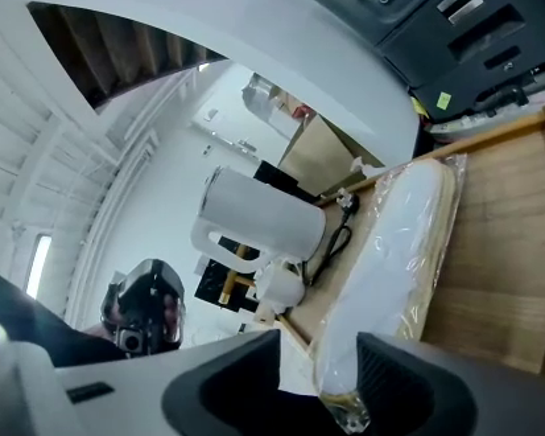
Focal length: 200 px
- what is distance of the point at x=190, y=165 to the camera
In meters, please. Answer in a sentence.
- The distance between the lens and the point at x=190, y=165 is 3.27 meters.
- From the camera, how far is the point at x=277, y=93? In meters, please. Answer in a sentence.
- From where the picture was taken, the point at x=277, y=93 is about 1.28 meters away.
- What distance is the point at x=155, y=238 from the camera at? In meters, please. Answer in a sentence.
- The distance from the camera to the point at x=155, y=238 is 2.99 meters.
